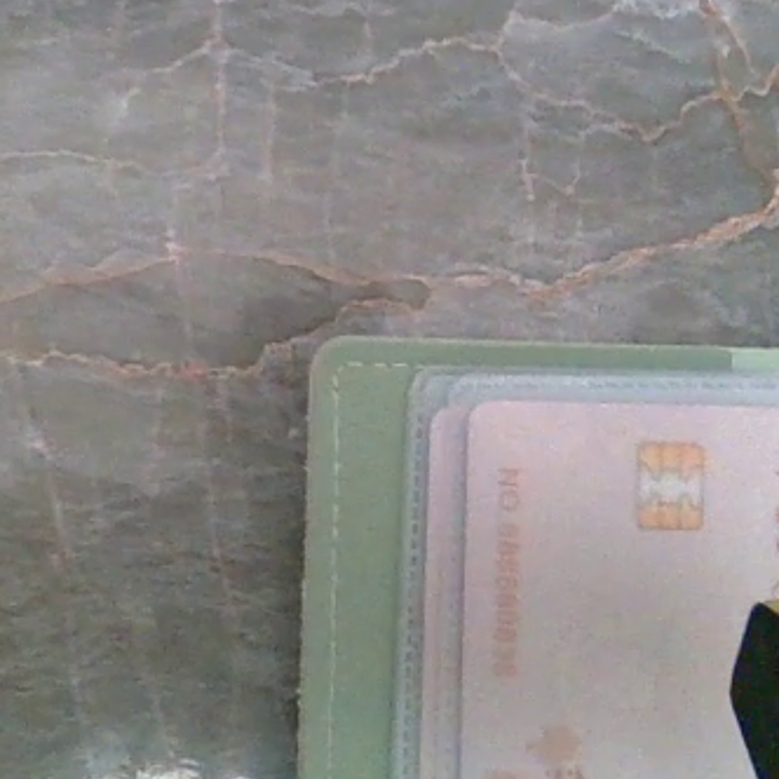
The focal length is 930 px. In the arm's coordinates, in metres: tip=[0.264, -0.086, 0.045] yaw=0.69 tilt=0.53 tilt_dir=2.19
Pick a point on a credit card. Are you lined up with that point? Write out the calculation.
Credit card: at (634, 660)
Where the gripper would land: (274, 575)
Offset right in the image ≈ 0.047 m
Offset up in the image ≈ -0.010 m
Image right, in the arm's axes = (cos(yaw), sin(yaw)) = (cos(0.69), sin(0.69)) = (0.771, 0.637)
Image up, in the arm's axes = (-sin(yaw), cos(yaw)) = (-0.637, 0.771)
Move = offset right * image right + offset up * image up = 0.047 * (0.771, 0.637) + (-0.010) * (-0.637, 0.771) = (0.043, 0.022) m
Target = tip + move = (0.264, -0.086) + (0.043, 0.022) = (0.307, -0.064) m
Distance to move = sqrt(0.043^2 + 0.022^2) = 0.048 m
Lined up (within 0.02 m)? 0.048 >= 0.02, so no
